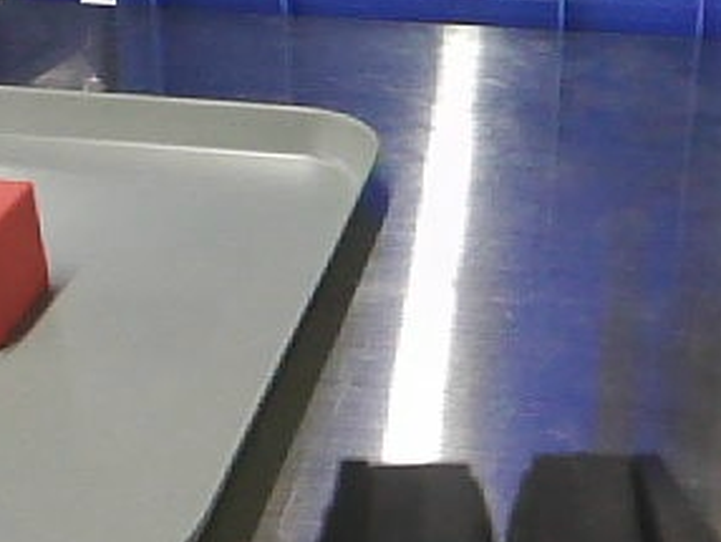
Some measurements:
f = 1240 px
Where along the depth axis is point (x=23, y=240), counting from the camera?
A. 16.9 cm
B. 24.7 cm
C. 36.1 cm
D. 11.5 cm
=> C. 36.1 cm
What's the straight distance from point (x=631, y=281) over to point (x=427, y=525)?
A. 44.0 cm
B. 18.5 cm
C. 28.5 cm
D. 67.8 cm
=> C. 28.5 cm
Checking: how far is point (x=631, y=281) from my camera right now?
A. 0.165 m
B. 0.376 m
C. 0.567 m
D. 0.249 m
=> B. 0.376 m
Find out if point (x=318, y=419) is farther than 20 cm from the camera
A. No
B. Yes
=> B. Yes
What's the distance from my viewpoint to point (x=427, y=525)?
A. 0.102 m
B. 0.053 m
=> A. 0.102 m
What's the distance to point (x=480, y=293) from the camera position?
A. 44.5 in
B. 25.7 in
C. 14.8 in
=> C. 14.8 in
